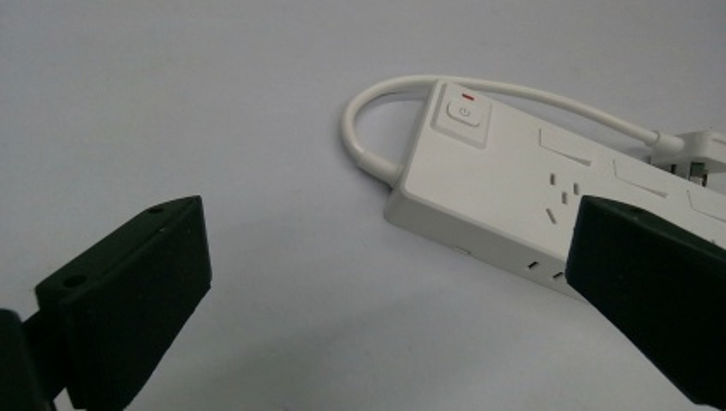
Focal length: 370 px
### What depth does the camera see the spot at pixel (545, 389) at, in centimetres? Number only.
15.3

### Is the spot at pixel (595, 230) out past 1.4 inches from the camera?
Yes

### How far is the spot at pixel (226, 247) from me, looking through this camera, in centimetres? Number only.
15.4

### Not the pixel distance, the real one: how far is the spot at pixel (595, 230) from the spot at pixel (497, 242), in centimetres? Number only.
8.0

